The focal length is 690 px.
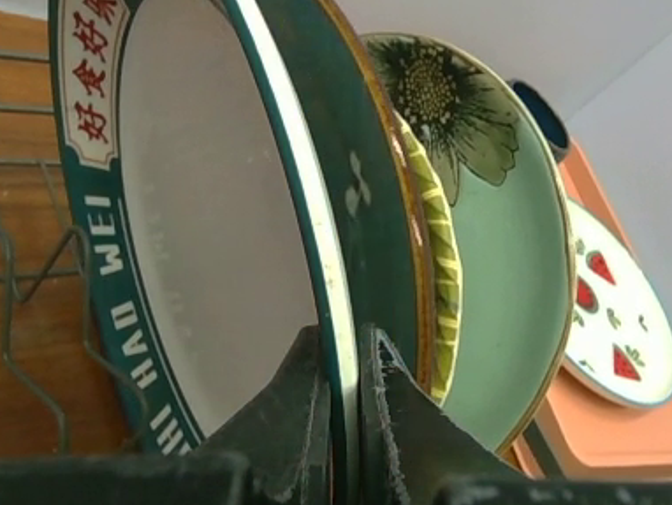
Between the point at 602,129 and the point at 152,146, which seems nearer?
the point at 152,146

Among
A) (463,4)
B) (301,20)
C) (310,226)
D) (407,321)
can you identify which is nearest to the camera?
(310,226)

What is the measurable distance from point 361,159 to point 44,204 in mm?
243

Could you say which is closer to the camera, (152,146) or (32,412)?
(152,146)

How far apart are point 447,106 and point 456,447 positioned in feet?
0.714

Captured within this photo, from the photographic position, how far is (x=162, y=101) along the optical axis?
0.707ft

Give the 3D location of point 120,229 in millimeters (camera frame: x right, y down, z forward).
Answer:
(-82, -9, 264)

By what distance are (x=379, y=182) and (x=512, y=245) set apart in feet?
0.385

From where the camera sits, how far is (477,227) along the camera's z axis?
0.272 meters

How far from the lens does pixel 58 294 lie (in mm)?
330

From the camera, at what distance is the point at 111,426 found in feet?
1.014

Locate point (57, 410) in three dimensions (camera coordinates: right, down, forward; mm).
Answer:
(-116, 66, 290)

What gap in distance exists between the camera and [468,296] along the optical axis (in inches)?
10.56

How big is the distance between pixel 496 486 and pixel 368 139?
0.437ft

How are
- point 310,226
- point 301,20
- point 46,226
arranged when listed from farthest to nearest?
point 46,226, point 301,20, point 310,226

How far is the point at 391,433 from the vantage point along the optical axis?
86mm

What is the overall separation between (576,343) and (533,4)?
0.291 meters

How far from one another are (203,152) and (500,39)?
1.574 feet

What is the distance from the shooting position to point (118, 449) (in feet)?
1.000

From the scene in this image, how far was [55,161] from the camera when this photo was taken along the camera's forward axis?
36.7 cm

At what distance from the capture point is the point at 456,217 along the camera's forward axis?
0.917 feet

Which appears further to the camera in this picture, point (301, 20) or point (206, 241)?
point (206, 241)

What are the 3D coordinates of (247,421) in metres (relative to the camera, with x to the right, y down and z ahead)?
(-0.012, 0.022, 0.092)
